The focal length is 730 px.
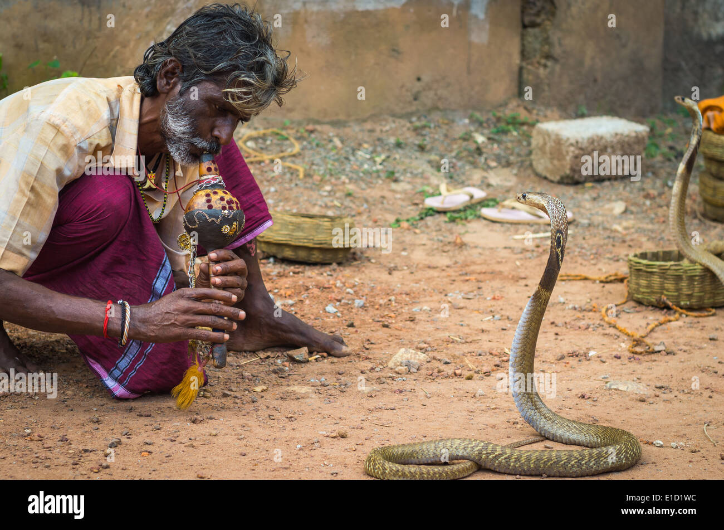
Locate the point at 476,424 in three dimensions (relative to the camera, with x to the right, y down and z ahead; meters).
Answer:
(0.46, 0.64, 2.94)

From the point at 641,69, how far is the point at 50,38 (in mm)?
7167

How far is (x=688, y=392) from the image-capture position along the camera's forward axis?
334 cm

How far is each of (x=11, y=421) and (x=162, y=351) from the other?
62 cm

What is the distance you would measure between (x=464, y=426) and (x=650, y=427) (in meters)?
0.76

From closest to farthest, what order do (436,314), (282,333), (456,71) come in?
(282,333) → (436,314) → (456,71)

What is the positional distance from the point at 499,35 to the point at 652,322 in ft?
17.9

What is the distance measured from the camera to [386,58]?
8.16m

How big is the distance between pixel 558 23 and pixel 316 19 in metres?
3.12

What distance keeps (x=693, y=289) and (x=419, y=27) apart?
16.1ft

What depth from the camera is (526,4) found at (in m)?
8.91

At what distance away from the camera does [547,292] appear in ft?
8.32

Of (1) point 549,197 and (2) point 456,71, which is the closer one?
(1) point 549,197

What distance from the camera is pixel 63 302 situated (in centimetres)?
260

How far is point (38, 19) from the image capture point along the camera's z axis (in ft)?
22.5

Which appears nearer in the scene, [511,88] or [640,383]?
[640,383]

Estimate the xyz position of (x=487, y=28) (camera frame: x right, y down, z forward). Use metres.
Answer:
(1.49, -2.81, 8.70)

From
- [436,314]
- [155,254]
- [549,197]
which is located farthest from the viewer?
[436,314]

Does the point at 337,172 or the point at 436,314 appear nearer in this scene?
the point at 436,314

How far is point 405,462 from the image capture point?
2607mm

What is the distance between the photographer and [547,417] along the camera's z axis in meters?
2.75

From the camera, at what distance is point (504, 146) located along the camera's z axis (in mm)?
8352

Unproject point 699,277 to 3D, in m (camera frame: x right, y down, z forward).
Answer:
(2.06, 0.08, 4.47)
